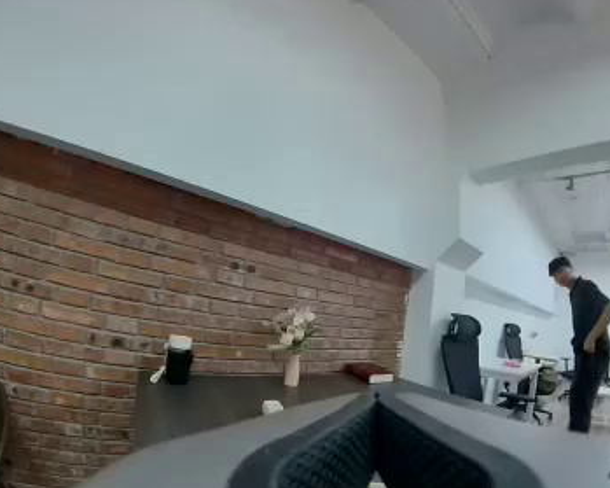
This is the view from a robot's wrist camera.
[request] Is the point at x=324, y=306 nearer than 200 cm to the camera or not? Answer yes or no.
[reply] yes
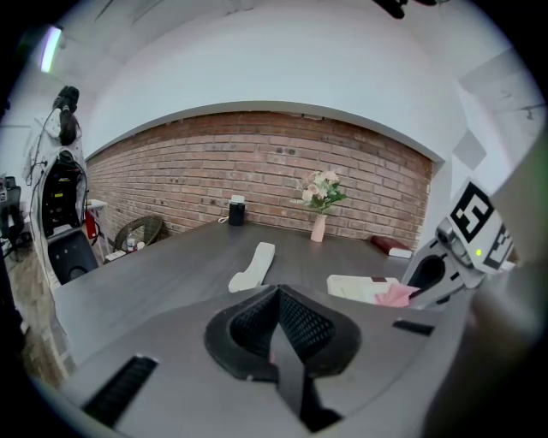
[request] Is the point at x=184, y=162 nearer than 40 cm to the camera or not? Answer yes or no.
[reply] no
